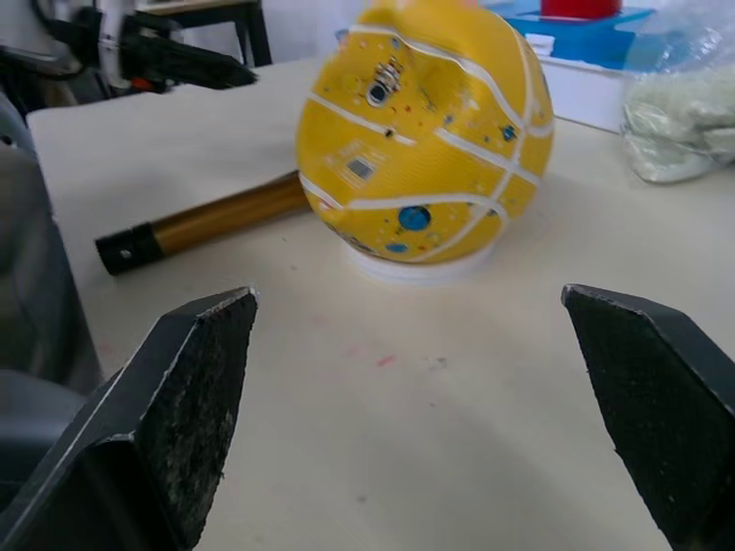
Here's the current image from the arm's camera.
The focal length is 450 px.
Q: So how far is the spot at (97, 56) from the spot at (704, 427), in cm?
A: In the real scene, the spot at (97, 56) and the spot at (704, 427) are separated by 41.0 cm, point to point.
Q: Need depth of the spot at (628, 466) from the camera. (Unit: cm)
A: From where the picture was taken, the spot at (628, 466) is about 7.8 cm away.
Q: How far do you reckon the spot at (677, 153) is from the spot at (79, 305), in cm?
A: The spot at (677, 153) and the spot at (79, 305) are 48.5 cm apart.
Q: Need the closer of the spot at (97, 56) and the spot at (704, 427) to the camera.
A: The nearer to the camera, of the spot at (97, 56) and the spot at (704, 427), is the spot at (704, 427).
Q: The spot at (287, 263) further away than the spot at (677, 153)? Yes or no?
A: No
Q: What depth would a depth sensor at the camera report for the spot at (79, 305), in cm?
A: The range from the camera to the spot at (79, 305) is 30.7 cm.
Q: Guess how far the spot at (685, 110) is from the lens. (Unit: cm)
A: Along the camera's viewing axis, the spot at (685, 110) is 36.8 cm out.
